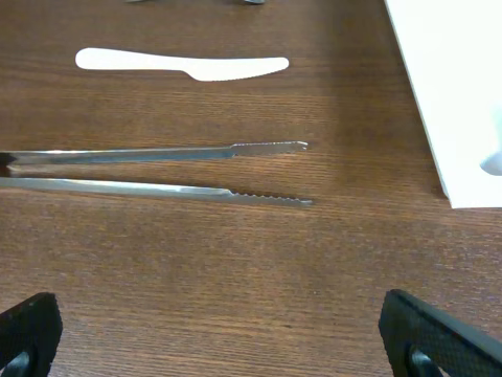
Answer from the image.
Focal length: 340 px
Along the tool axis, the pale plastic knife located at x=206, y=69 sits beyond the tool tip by 21.1 centimetres.
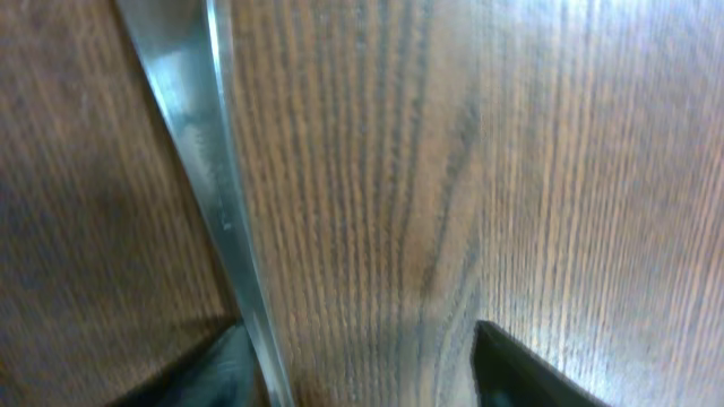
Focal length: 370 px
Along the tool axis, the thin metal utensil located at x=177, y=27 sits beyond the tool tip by 1.2 centimetres.
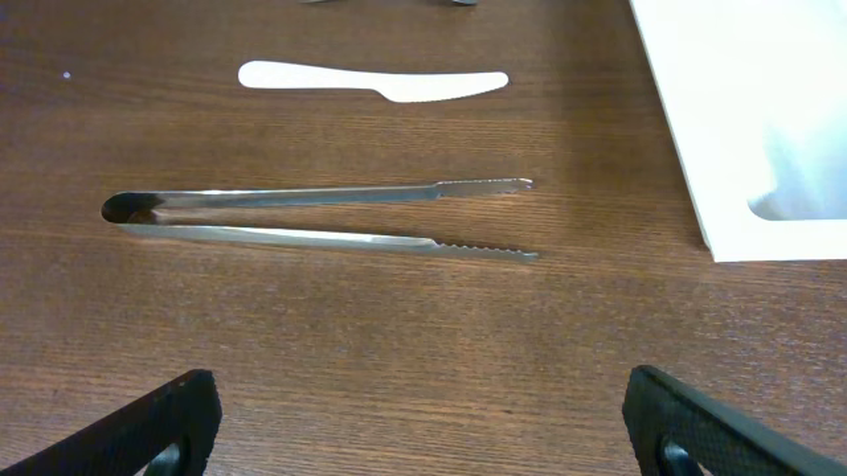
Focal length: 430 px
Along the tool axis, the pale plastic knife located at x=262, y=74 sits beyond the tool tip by 23.5 centimetres.
